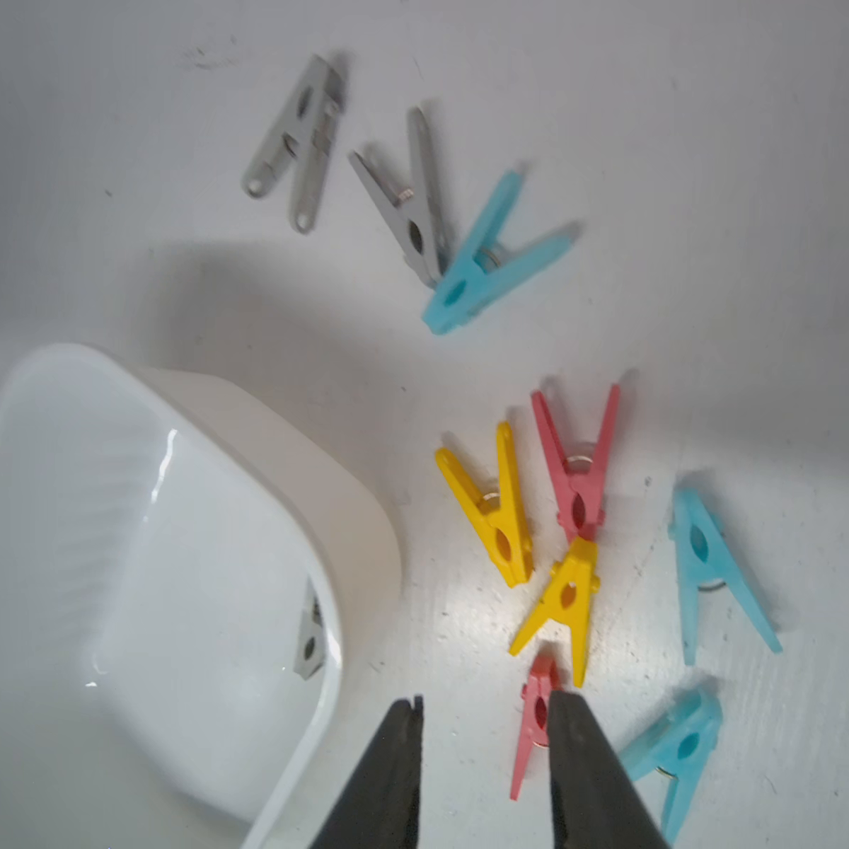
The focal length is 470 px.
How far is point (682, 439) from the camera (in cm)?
15.9
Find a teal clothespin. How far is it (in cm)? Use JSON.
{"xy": [705, 564], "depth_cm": 15.7}
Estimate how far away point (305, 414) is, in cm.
20.4
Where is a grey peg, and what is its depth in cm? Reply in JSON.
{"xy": [300, 136], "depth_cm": 18.7}
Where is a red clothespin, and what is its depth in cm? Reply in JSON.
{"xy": [545, 664], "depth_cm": 17.7}
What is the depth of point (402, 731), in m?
0.080
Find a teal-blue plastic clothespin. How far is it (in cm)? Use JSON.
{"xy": [677, 744], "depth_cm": 16.4}
